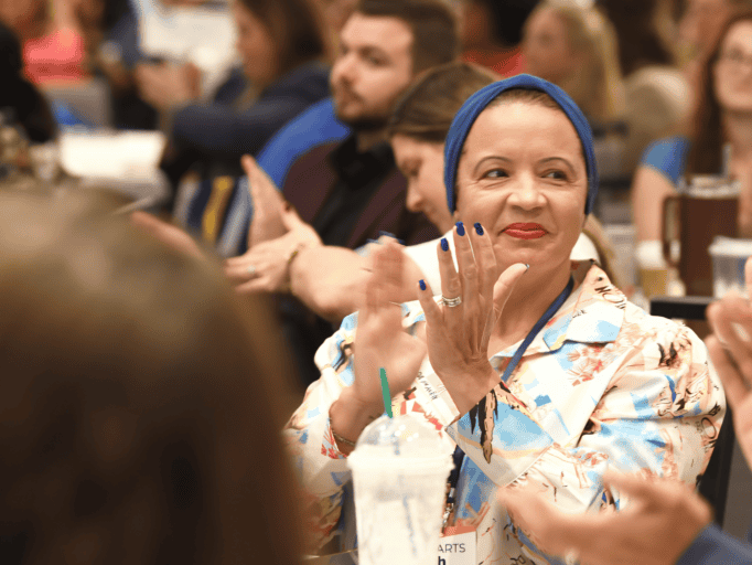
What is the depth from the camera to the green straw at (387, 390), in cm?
282.0
